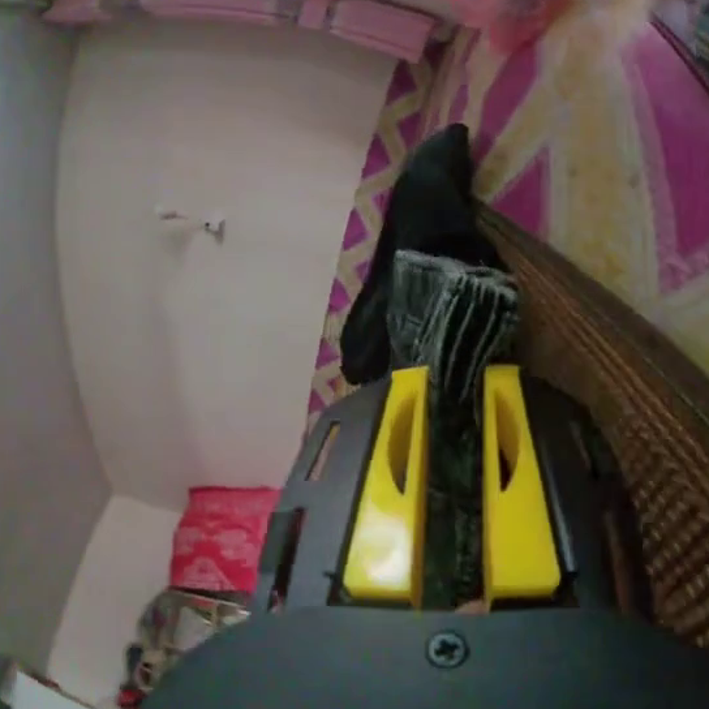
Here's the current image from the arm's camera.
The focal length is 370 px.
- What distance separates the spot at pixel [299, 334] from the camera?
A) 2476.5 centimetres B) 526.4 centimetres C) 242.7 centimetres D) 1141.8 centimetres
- C
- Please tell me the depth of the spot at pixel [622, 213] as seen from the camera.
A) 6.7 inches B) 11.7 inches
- A
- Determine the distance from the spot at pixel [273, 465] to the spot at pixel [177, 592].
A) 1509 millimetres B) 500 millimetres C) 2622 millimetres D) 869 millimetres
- A
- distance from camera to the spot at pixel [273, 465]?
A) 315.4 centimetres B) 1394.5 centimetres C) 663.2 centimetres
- A
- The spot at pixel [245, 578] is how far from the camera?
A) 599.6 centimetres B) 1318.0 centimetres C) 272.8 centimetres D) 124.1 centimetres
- C
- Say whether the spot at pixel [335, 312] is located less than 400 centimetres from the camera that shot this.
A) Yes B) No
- A
